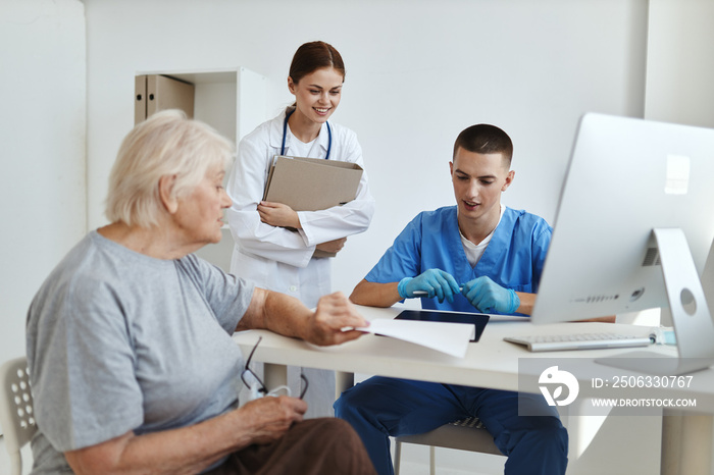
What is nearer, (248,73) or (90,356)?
(90,356)

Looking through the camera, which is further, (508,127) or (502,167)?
(508,127)

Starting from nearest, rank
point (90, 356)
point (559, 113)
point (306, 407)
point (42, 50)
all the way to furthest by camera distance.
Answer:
point (90, 356), point (306, 407), point (559, 113), point (42, 50)

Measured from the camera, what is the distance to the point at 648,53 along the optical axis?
213cm

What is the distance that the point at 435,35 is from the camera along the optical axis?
2521mm

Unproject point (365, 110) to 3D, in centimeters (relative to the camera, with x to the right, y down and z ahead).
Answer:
(4, -54, 265)

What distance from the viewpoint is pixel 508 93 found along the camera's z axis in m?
2.42

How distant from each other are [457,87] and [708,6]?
89 centimetres

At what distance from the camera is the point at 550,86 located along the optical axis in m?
2.36

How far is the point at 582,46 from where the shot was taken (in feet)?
7.54

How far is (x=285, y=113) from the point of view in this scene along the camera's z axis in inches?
84.1

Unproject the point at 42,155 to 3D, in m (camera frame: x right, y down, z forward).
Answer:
(-1.46, -0.38, 2.90)

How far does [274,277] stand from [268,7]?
1.36 meters

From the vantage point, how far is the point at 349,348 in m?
1.18

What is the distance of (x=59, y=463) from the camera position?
1.01m

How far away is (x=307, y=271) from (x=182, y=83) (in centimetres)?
121

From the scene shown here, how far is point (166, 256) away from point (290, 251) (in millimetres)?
956

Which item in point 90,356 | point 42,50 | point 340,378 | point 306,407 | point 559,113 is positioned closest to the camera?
point 90,356

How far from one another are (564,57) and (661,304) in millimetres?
1392

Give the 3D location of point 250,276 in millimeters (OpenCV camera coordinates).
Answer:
(-356, 131, 2088)

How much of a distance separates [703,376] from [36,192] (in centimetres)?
280

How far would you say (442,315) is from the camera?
1478 millimetres

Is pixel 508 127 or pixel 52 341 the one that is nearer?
pixel 52 341
